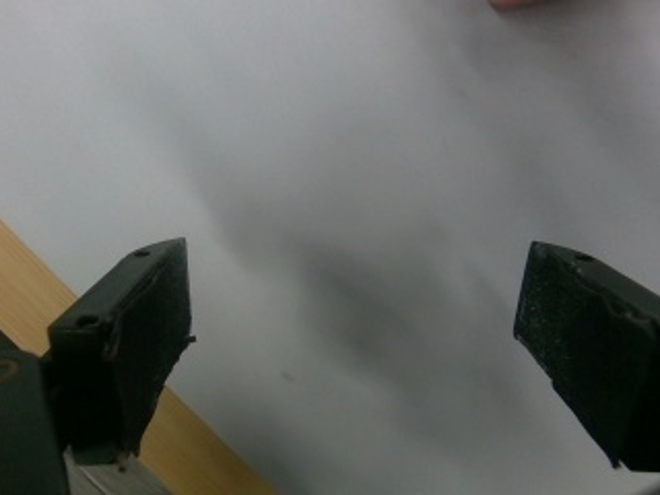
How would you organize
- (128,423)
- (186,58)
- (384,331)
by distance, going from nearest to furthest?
1. (128,423)
2. (186,58)
3. (384,331)

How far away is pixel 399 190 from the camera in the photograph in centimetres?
12.8

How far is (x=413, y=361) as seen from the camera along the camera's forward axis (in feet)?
0.469

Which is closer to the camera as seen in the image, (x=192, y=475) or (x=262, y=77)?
(x=262, y=77)

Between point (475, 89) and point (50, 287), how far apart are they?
0.136 m

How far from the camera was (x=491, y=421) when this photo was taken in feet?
0.487

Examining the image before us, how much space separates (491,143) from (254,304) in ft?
0.272

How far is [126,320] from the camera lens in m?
0.067

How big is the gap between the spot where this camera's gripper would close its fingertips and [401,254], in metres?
0.027

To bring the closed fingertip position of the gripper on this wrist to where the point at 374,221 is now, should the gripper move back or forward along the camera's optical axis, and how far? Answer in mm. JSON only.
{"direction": "forward", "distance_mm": 18}

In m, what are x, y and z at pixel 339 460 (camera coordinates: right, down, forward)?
(0.003, 0.073, 0.153)

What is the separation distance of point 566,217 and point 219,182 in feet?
0.326

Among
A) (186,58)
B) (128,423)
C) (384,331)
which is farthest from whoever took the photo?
(384,331)

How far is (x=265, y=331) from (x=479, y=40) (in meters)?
0.102

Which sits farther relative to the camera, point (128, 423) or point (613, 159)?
point (613, 159)

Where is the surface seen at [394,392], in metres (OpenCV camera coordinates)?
(0.021, 0.047, 0.146)

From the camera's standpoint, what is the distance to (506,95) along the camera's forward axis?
0.121 m

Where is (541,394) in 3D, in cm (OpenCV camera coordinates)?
(6.7, 4.7, 14.5)

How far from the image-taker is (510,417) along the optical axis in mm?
148

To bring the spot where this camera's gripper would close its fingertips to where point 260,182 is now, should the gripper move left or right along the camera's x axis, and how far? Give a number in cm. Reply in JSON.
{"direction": "left", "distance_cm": 2.3}

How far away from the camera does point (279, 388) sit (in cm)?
14.6

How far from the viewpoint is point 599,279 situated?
79 mm

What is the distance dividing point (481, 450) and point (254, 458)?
0.077 m

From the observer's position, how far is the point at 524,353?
14.2 cm

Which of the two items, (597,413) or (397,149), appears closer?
(597,413)

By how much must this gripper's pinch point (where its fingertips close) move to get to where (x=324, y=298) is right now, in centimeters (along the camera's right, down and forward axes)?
(-0.5, 0.9, 2.5)

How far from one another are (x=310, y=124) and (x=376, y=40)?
0.091 feet
